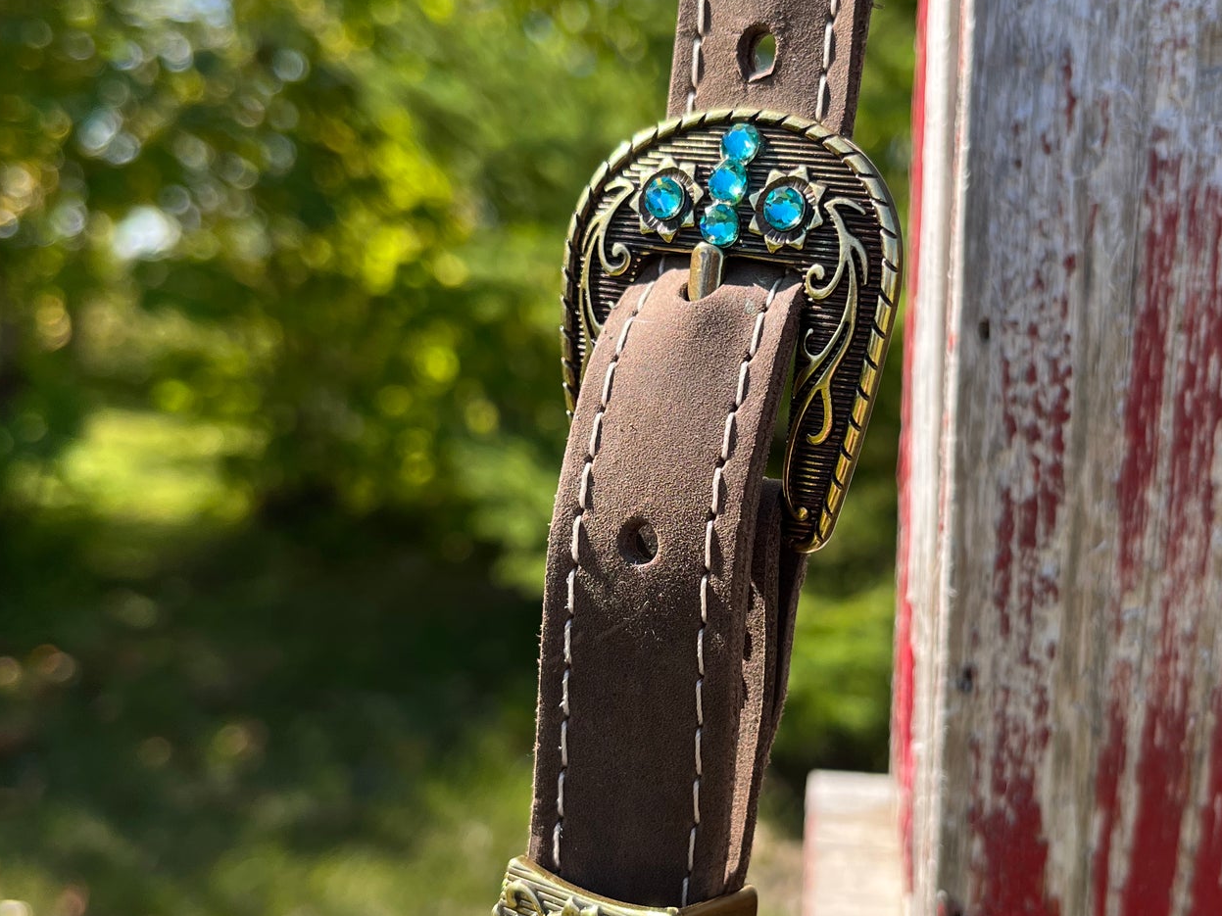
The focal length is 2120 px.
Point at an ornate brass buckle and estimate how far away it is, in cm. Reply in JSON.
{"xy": [762, 224], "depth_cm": 21.2}
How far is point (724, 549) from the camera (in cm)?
20.6
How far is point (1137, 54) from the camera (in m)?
0.222
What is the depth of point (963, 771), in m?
0.238
